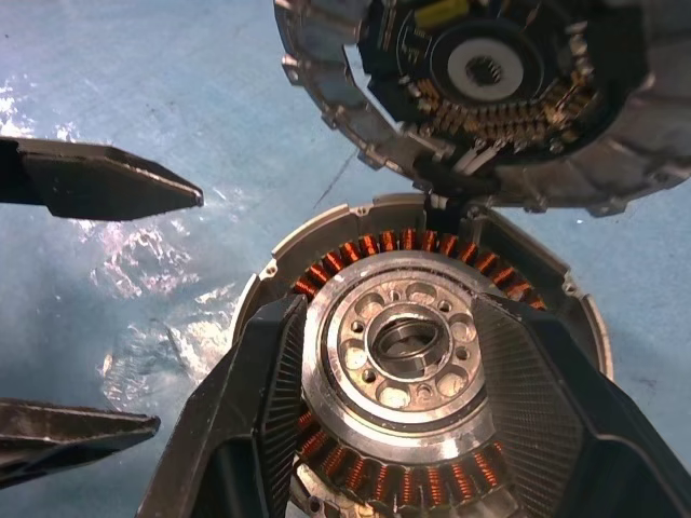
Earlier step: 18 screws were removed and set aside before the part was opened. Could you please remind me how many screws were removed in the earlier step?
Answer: In the earlier step, 18 screws were removed.
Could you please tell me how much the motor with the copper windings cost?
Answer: I'm sorry, but the photo doesn't show what the motor cost, so I can't tell.
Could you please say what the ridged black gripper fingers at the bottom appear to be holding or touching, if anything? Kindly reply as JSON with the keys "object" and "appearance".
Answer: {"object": "round metal hub of a motor", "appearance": "silver, with a ring of holes around a central opening"}
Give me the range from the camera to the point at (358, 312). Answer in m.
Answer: 0.126 m
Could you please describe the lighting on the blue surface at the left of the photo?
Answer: The blue surface is brightly lit, with shiny white glare patches on it.
